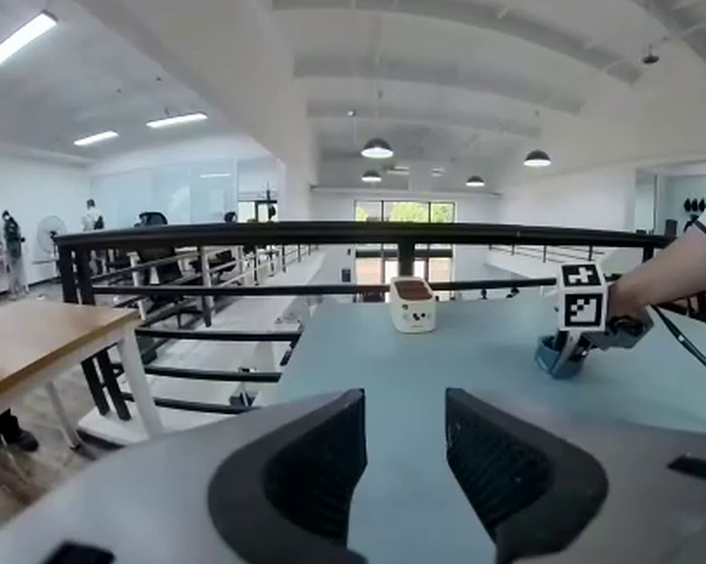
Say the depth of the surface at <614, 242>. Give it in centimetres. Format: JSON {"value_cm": 90.5}
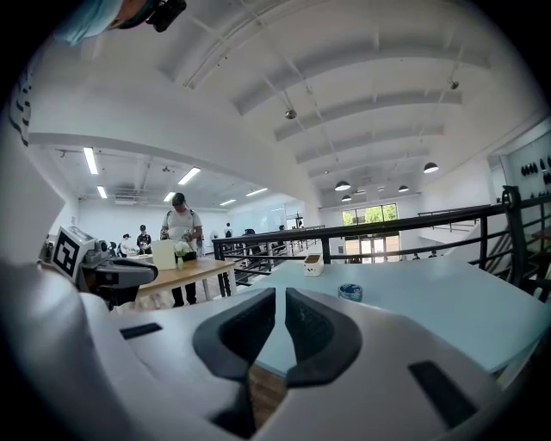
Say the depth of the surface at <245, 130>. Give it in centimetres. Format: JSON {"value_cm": 257.1}
